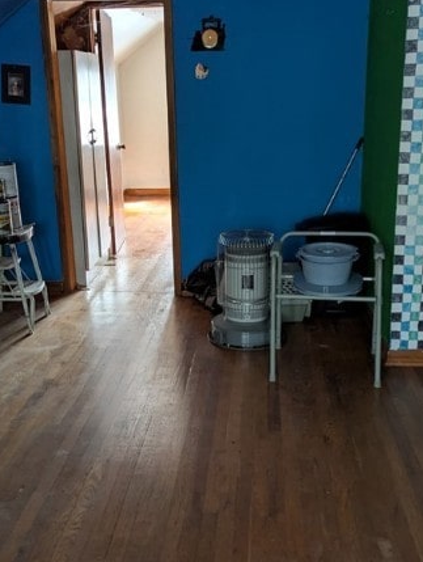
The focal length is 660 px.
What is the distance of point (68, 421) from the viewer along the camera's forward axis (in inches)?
117

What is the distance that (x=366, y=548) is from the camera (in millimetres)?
2123

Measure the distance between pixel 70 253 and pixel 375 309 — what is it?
2398mm

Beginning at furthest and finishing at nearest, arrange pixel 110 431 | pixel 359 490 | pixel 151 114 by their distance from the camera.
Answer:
pixel 151 114 → pixel 110 431 → pixel 359 490

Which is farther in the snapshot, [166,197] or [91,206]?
[166,197]

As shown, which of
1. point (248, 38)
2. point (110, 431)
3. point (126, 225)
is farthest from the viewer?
point (126, 225)

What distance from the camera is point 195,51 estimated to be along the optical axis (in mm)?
4382

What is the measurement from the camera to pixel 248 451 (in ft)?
8.87

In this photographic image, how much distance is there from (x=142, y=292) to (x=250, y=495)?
8.70 ft

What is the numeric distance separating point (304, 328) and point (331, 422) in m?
1.26

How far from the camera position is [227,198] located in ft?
15.1

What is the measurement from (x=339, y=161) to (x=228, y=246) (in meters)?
1.17

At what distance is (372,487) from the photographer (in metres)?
2.44

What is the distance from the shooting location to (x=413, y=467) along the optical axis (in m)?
2.58

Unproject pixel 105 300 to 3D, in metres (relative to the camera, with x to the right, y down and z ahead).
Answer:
(-0.76, 0.14, 4.70)

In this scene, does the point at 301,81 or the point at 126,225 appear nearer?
the point at 301,81

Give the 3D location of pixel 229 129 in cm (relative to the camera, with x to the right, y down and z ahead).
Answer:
(12, -102, 447)

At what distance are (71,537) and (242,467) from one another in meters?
0.72

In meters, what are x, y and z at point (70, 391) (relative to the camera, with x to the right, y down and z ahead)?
(-0.71, 0.55, 3.28)

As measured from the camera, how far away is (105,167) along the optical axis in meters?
5.54

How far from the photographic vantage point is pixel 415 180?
329cm

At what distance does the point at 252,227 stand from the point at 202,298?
0.60 m

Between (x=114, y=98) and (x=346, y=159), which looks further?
(x=114, y=98)
